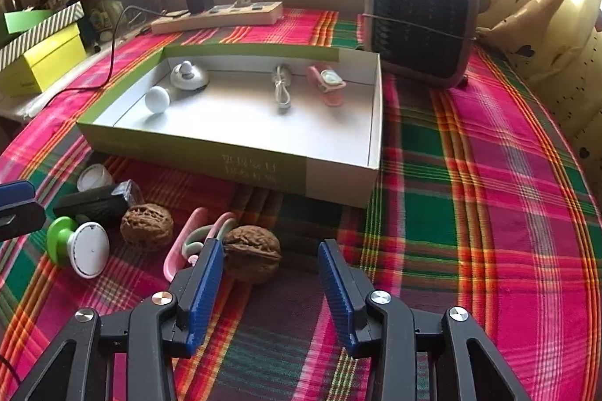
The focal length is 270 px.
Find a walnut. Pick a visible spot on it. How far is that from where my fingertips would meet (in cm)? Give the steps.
Where the fingertips would meet: at (270, 252), depth ≈ 12.9 cm
Walnut: at (251, 249), depth ≈ 12.0 cm
Forward = object depth - fingertip depth = 12.0 - 12.9 = -0.9 cm
Right of the fingertips ≈ -0.8 cm
Down from the fingertips ≈ -0.4 cm
Straight-line distance = sqrt(forward^2 + right^2 + down^2) = sqrt((-0.9)^2 + (-0.8)^2 + (-0.4)^2) = 1.3 cm
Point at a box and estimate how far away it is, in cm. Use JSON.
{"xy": [227, 129], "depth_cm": 21.2}
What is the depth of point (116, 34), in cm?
50.5
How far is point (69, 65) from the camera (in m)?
0.421
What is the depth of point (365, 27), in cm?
23.5
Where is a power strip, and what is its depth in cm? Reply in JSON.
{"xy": [261, 12], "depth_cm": 38.1}
